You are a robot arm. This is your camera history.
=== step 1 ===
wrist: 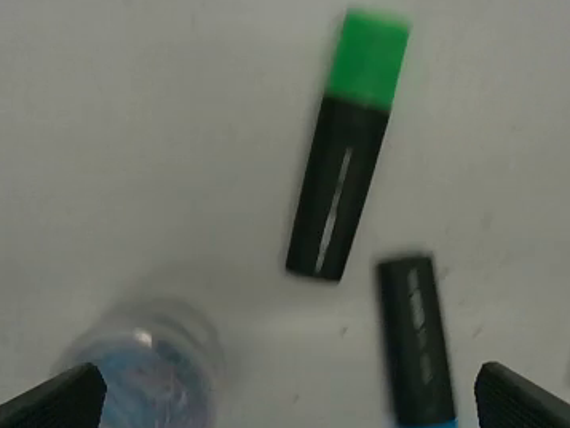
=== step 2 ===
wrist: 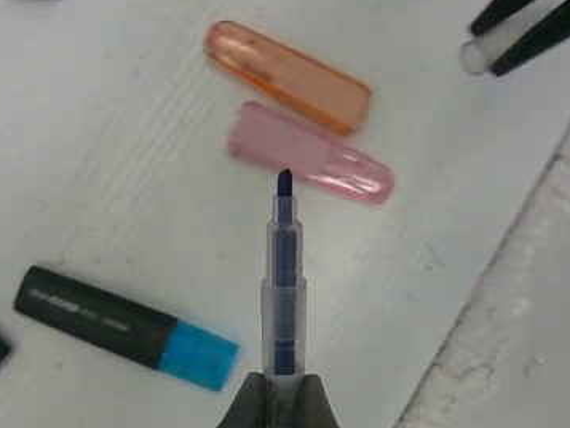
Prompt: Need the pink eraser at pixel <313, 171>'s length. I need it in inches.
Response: 3.3 inches

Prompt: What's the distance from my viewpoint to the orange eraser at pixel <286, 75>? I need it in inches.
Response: 11.7 inches

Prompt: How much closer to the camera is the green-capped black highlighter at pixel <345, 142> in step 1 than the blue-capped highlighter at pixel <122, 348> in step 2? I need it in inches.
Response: 2.0 inches

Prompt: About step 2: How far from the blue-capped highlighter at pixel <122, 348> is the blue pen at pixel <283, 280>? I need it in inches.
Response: 7.1 inches

